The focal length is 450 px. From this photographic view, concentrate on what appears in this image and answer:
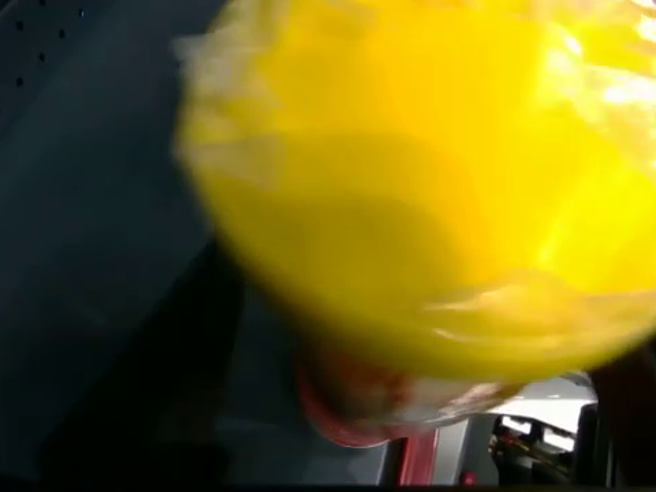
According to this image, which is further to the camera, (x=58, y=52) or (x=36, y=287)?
(x=58, y=52)

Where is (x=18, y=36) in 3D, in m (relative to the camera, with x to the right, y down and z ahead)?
(-0.199, -0.135, 0.311)

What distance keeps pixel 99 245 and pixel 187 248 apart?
0.052 metres

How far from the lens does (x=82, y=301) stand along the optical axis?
0.261m

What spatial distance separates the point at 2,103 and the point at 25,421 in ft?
0.662

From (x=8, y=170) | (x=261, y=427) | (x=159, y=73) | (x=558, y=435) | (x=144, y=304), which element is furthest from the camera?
(x=558, y=435)

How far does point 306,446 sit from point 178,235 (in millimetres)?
144

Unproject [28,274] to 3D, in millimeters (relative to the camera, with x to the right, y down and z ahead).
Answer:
(-168, 16, 269)

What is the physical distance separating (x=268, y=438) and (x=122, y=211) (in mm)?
163

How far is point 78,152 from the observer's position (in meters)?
0.308

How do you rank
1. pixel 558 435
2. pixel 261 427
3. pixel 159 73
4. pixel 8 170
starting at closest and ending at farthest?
1. pixel 261 427
2. pixel 8 170
3. pixel 159 73
4. pixel 558 435

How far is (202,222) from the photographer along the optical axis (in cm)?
28.4

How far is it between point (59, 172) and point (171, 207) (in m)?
0.076

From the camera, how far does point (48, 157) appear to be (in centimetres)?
30.5

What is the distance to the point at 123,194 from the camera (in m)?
0.293

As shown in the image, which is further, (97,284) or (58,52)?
(58,52)

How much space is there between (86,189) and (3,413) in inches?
5.21

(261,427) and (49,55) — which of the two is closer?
(261,427)

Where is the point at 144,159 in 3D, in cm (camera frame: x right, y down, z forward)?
(-11.9, -5.6, 30.6)

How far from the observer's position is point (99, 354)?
248 millimetres

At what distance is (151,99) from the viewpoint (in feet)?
1.082

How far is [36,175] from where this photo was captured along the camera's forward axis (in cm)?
29.9

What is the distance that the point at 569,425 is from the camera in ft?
3.008
